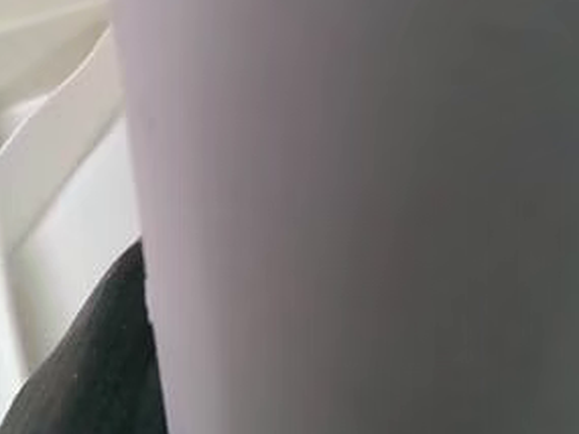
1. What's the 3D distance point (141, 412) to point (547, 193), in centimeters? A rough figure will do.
3 cm
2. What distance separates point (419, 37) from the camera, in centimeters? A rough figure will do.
4 cm
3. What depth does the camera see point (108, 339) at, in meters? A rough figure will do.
0.07 m
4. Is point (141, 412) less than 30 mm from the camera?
No
